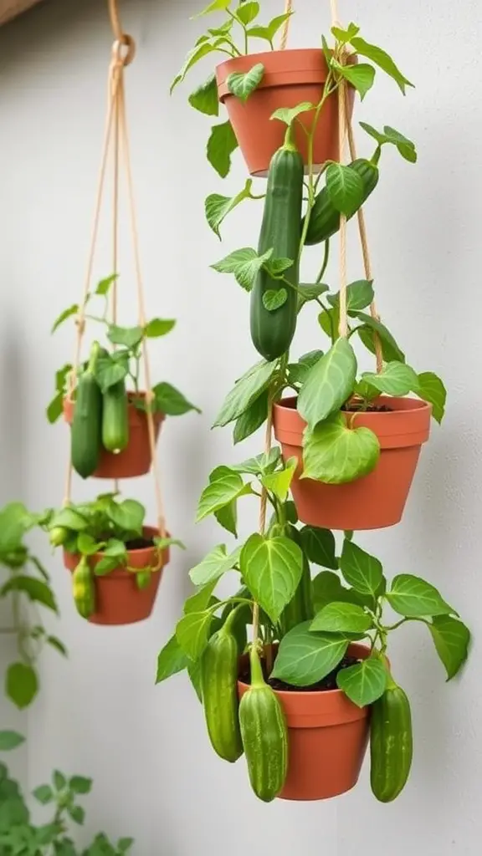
How far off is the heart-shaped leaf near (339, 452) from the terracotta pot near (367, 490), in feet? Return JSON.
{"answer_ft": 0.2}

Please give distance of the green leaf near (329, 384) from the hanging cucumber near (283, 247). [feet] Return JSON.
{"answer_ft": 0.5}

the camera and the green leaf near (329, 384) more than 2 ft apart? Return JSON.
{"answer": true}

